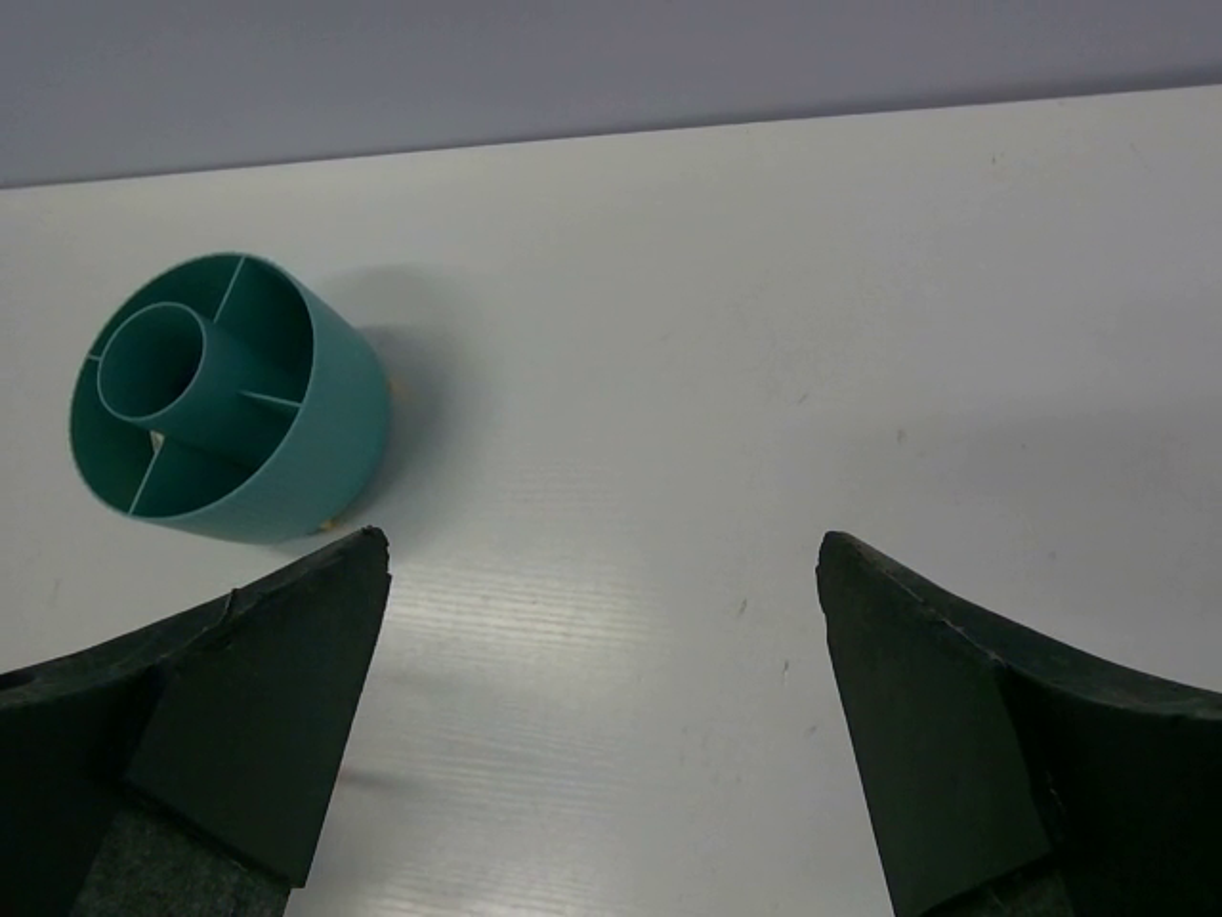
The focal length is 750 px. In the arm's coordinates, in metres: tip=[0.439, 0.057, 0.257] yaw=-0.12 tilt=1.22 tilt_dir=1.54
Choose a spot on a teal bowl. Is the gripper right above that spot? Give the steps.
Teal bowl: at (231, 402)
Spot straight below the gripper: (733, 648)
Offset right in the image ≈ -0.231 m
Offset up in the image ≈ 0.113 m
Image right, in the arm's axes = (cos(yaw), sin(yaw)) = (cos(-0.12), sin(-0.12)) = (0.993, -0.120)
Image up, in the arm's axes = (-sin(yaw), cos(yaw)) = (0.120, 0.993)
Move = offset right × image right + offset up × image up = -0.231 × (0.993, -0.120) + 0.113 × (0.120, 0.993) = (-0.216, 0.140) m
New position = tip + move = (0.439, 0.057) + (-0.216, 0.140) = (0.223, 0.197) m
Distance to move = √((-0.216)² + 0.140²) = 0.257 m
Lined up (within 0.02 m)? 0.257 ≥ 0.02, so no
